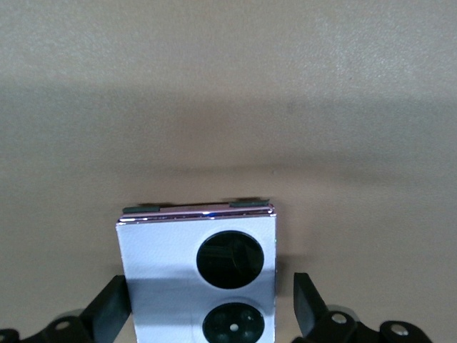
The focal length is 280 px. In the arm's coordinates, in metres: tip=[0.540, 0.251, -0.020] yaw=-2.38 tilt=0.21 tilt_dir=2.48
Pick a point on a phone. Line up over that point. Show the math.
Phone: at (198, 262)
Where the gripper would land: (213, 279)
Gap right in the image ≈ -0.006 m
Gap up in the image ≈ 0.029 m
Image right, in the arm's axes = (cos(yaw), sin(yaw)) = (cos(-2.38), sin(-2.38)) = (-0.724, -0.690)
Image up, in the arm's axes = (-sin(yaw), cos(yaw)) = (0.690, -0.724)
Move = gap right × image right + gap up × image up = -0.006 × (-0.724, -0.690) + 0.029 × (0.690, -0.724) = (0.024, -0.017) m
Goal = tip + move = (0.540, 0.251) + (0.024, -0.017) = (0.564, 0.234) m
Distance to move = √(0.024² + (-0.017)²) = 0.029 m
Already lined up (within 0.02 m)? 0.029 ≥ 0.02, so no
